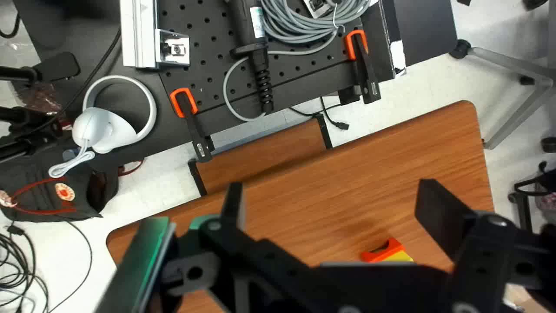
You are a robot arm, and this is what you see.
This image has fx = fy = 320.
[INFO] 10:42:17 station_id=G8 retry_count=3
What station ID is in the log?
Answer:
The station ID is G8.
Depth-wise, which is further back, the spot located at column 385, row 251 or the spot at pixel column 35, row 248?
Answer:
the spot at pixel column 35, row 248
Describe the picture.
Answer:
A robot gripper hangs over a wooden tabletop beside a black perforated workbench holding orange-handled clamps, a coiled grey cable and a white ring-shaped object.
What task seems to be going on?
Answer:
The gripper seems to be held over the wooden table, possibly to pick up the orange and yellow object.
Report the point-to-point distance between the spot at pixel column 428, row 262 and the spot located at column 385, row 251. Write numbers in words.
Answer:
eleven centimetres
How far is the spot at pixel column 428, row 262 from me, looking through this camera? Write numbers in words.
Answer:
fifty-six centimetres
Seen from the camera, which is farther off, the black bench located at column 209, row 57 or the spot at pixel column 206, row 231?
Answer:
the black bench located at column 209, row 57
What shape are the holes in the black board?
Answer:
Small and round
